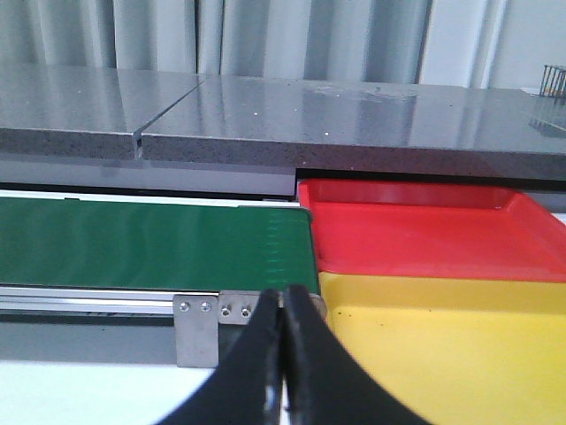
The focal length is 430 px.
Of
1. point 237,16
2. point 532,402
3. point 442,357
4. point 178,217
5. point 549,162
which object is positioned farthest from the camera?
point 237,16

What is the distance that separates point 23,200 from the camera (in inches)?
17.80

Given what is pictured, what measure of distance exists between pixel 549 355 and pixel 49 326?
0.43m

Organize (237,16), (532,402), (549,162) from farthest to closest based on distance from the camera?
(237,16) → (549,162) → (532,402)

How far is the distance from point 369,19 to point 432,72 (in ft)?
0.72

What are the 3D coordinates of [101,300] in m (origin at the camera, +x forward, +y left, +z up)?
(0.323, 0.132, -0.072)

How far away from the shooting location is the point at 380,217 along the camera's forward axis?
1.996 ft

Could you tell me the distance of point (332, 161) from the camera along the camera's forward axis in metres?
0.61

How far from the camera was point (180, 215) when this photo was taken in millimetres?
435

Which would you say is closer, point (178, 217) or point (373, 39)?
point (178, 217)

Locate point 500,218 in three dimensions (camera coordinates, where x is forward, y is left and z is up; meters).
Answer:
(0.620, -0.311, -0.023)

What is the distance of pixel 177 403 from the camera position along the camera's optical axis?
317 millimetres

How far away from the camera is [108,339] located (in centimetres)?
37.3

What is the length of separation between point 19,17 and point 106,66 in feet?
0.90

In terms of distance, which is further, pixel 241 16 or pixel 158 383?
pixel 241 16

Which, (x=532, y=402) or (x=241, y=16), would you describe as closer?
(x=532, y=402)

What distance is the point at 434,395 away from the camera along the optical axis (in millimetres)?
328

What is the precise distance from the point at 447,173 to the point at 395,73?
0.67 m

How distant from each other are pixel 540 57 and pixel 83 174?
1118mm

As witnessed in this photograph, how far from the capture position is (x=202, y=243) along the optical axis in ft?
1.27

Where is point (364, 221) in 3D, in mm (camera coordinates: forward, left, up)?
(592, -115, -27)

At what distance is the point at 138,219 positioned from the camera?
42.5cm

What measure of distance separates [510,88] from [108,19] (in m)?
1.06
